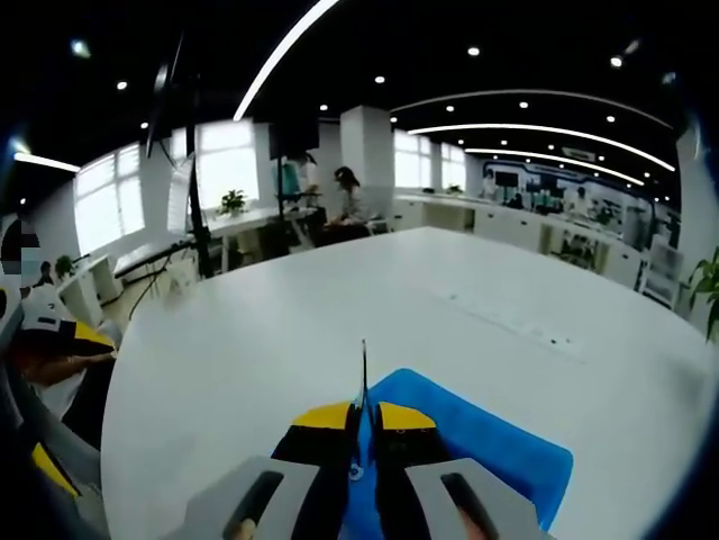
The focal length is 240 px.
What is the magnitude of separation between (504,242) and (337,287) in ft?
7.707

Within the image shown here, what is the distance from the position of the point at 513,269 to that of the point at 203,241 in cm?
94.7

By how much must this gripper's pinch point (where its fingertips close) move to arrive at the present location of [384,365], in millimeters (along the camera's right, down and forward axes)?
(22, 26, 138)

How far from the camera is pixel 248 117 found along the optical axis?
3209mm

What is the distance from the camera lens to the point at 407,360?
26.8cm

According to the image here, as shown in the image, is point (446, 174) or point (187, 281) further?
point (446, 174)

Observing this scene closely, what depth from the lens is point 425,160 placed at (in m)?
5.275

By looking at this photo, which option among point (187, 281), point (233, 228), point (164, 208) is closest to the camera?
point (187, 281)

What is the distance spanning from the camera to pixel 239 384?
231mm

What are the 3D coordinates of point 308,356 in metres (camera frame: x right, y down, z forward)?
(-0.067, 0.083, 0.281)

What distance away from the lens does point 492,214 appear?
86.20 inches

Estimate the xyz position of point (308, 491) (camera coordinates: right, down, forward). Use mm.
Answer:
(-14, 52, 43)

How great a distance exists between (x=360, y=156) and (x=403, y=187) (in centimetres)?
188.9

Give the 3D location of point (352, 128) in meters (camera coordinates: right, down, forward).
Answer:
(-0.179, -2.821, 3.519)

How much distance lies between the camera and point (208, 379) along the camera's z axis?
0.757 feet

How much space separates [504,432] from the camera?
122mm

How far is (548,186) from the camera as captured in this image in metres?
3.672

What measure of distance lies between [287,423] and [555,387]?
0.972ft

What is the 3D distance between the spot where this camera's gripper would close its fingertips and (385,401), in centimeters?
6.0

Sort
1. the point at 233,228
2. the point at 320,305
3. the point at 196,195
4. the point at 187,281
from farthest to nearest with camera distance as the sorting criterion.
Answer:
the point at 233,228 → the point at 196,195 → the point at 187,281 → the point at 320,305

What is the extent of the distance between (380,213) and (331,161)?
111.07 inches

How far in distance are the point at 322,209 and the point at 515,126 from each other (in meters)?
4.002

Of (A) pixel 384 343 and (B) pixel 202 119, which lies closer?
(A) pixel 384 343

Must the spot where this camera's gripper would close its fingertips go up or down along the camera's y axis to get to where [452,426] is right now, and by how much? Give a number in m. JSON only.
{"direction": "down", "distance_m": 0.047}

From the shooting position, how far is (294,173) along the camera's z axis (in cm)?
155.5

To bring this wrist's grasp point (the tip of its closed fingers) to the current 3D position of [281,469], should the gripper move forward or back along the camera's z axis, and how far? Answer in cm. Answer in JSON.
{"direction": "back", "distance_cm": 7.7}

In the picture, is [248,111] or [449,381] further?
[248,111]
